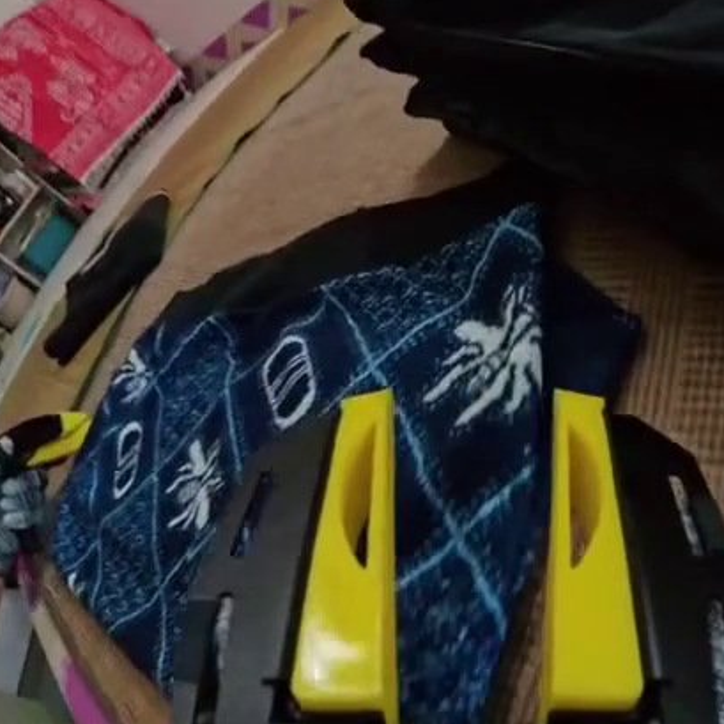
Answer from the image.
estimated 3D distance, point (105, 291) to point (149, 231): 15.2 cm.
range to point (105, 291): 86.5 cm.
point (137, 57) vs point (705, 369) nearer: Point (705, 369).
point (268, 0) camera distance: 200.0 cm.
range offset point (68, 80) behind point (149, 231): 132.6 cm.
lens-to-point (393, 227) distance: 41.7 cm.
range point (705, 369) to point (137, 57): 314.2 cm.
